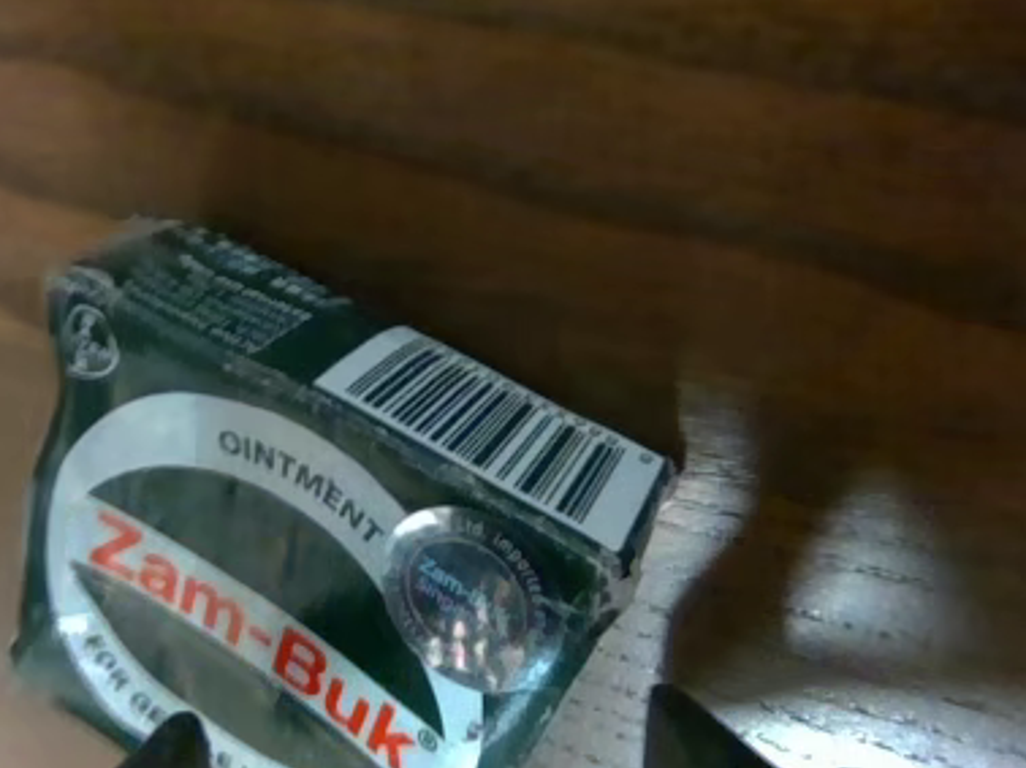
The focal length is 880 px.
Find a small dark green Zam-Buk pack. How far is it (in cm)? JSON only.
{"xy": [343, 527], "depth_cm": 8.3}
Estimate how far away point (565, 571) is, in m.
0.074
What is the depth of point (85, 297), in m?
0.090
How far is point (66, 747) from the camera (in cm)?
17.1
